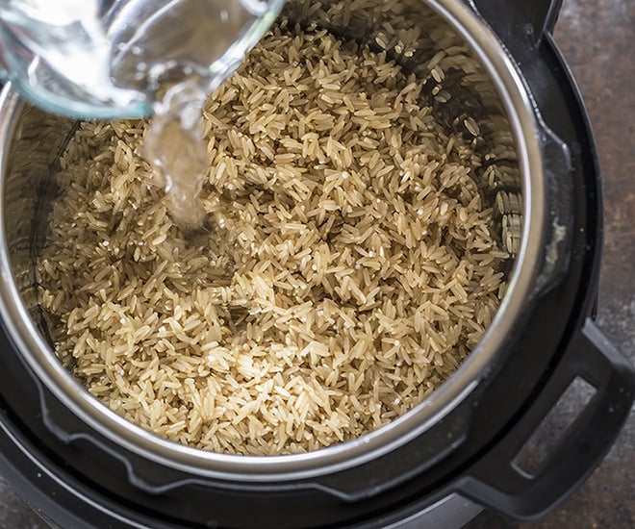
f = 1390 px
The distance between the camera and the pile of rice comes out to 0.63 m.
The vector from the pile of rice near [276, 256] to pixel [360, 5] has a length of 0.12 m.
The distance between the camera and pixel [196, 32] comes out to 0.57 m.
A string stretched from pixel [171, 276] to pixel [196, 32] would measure 0.12 m.
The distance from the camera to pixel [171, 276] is 0.63 m.
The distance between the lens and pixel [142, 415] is 0.61 m.
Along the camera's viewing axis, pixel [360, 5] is 0.63 m out.
